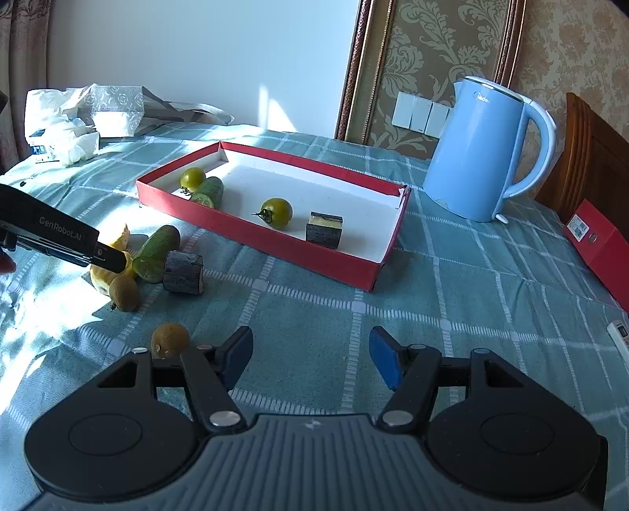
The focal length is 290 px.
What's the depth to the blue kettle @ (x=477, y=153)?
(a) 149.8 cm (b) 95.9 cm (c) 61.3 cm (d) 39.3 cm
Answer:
d
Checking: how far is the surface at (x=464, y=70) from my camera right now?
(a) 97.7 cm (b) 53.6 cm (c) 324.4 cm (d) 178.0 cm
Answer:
b
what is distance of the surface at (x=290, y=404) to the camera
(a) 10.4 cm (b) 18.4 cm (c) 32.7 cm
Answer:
b
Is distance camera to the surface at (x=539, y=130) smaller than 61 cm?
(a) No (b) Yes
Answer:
b
